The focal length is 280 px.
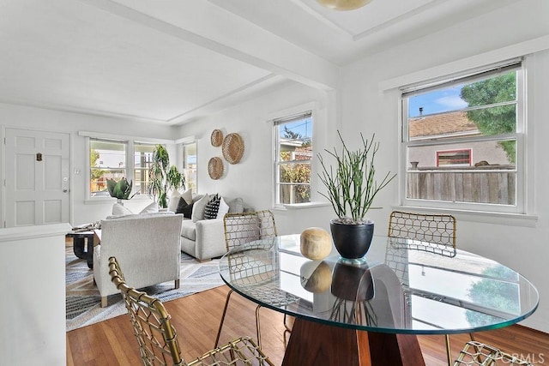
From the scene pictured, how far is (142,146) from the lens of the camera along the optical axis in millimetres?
6422

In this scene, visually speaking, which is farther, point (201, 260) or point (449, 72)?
point (201, 260)

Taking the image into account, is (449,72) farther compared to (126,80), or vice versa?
(126,80)

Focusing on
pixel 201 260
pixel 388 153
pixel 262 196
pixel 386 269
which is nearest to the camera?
pixel 386 269

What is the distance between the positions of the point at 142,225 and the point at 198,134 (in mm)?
3862

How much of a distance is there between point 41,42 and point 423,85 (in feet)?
12.3

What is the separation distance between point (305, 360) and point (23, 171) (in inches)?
241

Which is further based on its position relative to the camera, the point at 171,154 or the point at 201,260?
the point at 171,154

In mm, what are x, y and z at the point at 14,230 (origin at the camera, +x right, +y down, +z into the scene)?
(-1307, 237, 1400)

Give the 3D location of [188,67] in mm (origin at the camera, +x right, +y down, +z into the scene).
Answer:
(-1060, -1424, 3432)

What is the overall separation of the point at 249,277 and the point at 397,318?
26.0 inches

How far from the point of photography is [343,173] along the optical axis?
150 centimetres

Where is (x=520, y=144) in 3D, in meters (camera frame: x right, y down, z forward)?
(1.89, -0.30, 2.14)

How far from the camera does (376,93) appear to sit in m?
2.98

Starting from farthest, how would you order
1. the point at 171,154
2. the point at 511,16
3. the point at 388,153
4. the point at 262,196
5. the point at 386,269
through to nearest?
the point at 171,154
the point at 262,196
the point at 388,153
the point at 511,16
the point at 386,269

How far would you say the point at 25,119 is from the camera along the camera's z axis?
501 cm

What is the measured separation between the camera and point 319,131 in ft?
11.9

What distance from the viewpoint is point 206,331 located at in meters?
2.10

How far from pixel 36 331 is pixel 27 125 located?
204 inches

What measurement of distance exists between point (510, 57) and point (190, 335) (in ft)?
10.4

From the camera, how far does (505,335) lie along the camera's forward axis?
2.01 meters

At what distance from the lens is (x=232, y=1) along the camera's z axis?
2119 mm

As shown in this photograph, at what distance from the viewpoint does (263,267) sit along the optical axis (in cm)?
143
